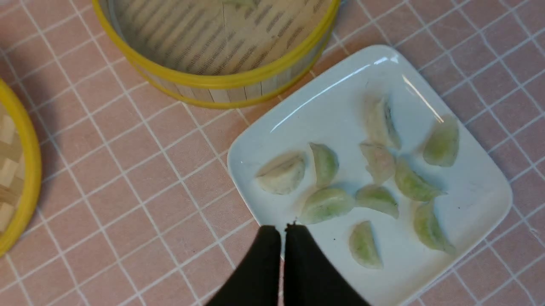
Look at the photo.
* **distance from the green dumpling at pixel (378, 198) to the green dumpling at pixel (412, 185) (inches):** 1.5
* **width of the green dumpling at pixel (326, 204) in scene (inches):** 1.3
